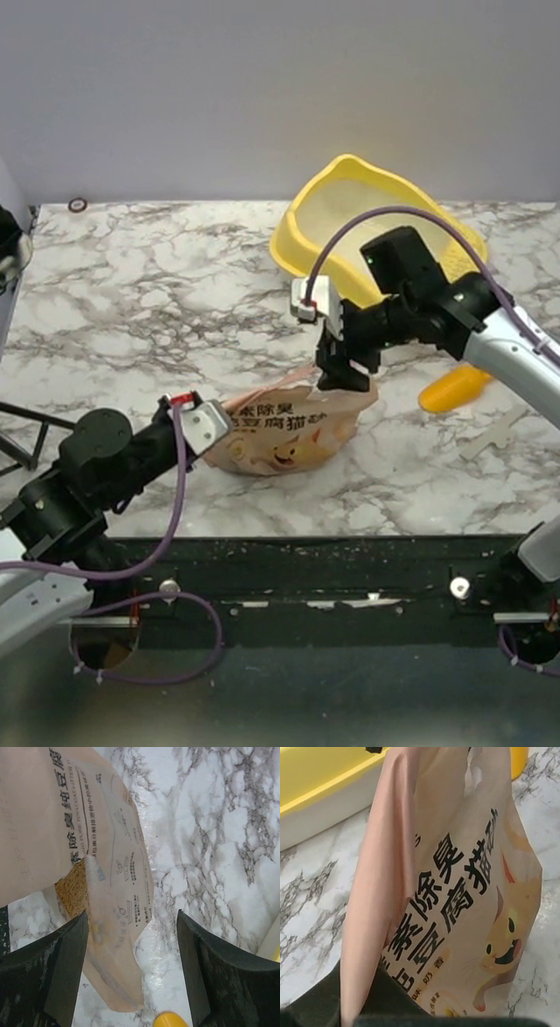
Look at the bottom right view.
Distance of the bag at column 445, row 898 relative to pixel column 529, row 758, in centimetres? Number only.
37.6
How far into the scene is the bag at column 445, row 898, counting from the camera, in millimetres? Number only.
187
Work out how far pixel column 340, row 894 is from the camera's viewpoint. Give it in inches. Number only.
17.8
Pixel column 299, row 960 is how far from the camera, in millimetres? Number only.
414
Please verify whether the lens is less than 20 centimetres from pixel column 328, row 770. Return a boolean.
false
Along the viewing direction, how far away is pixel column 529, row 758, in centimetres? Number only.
49.0
